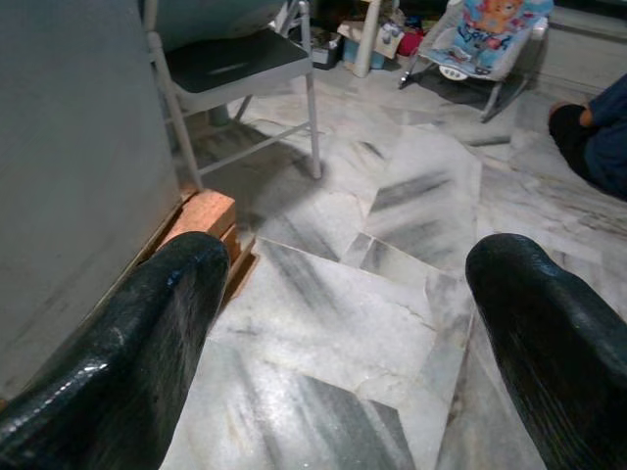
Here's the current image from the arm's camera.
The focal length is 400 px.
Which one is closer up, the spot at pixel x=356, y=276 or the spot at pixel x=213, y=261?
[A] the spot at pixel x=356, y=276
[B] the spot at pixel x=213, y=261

B

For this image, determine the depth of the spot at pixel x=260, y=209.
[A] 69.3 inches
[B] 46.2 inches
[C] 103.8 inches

B

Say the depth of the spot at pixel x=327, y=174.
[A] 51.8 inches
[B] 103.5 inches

A

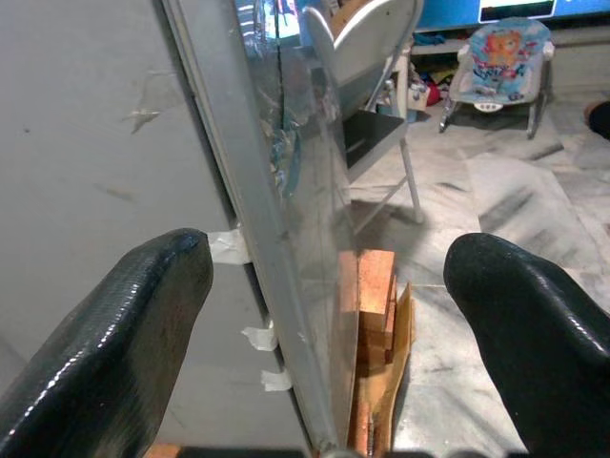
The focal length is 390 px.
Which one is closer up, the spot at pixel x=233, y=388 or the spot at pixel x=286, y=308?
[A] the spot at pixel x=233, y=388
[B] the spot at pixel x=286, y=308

B

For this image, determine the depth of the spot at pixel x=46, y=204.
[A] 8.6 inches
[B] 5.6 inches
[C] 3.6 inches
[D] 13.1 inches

D

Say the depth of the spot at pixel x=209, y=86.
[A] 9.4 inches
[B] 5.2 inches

A

